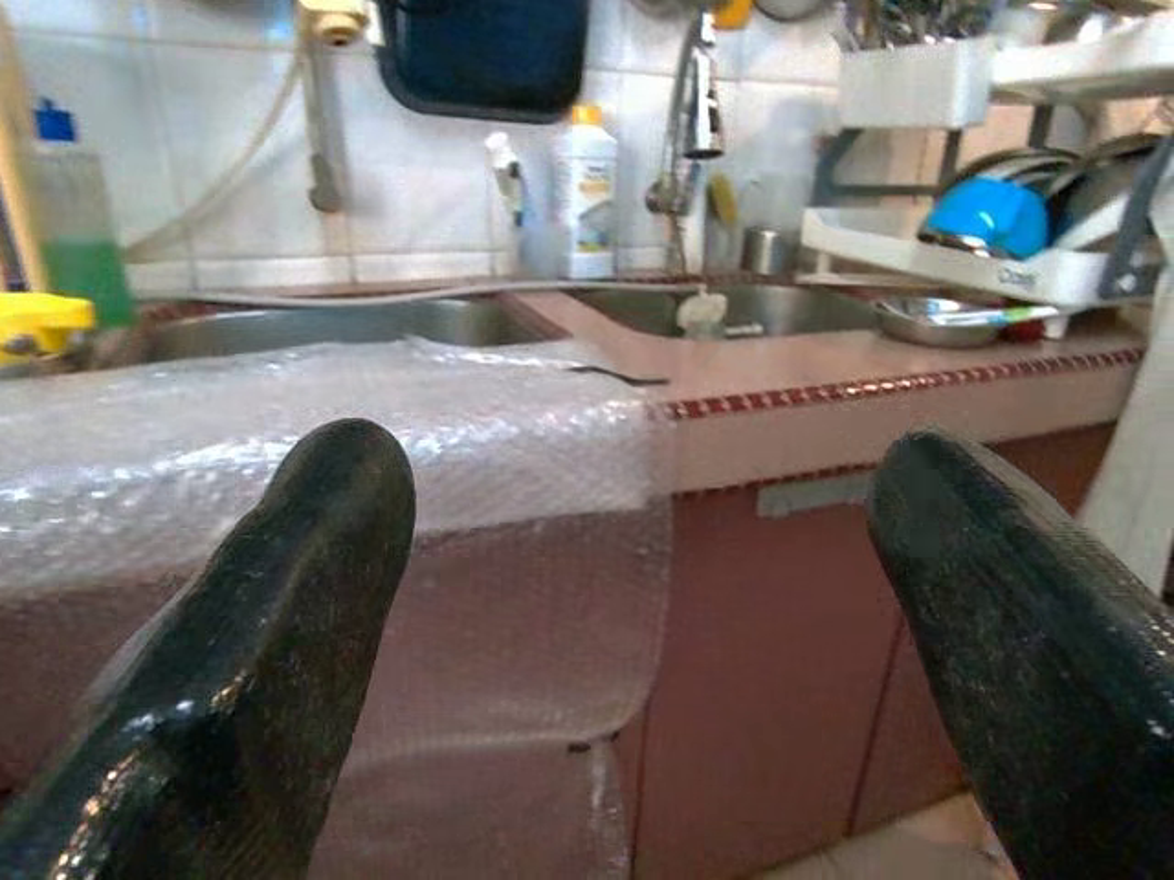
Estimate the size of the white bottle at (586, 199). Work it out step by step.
Physical span ≈ 22.3 cm
Endpoints: (586, 105), (586, 277)
Span in the image = 277 − 105 = 172 px
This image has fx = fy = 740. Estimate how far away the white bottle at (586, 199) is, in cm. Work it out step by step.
Distance = focal length × physical span ÷ span in the image = 740 × 22.3 ÷ 172 = 95.9 cm
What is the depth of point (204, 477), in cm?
44.2
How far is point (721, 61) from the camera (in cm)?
107.2
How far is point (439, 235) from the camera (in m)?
1.007
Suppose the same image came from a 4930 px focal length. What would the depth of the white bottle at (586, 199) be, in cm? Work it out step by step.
Distance = focal length × physical span ÷ span in the image = 4930 × 22.3 ÷ 172 = 639.2 cm
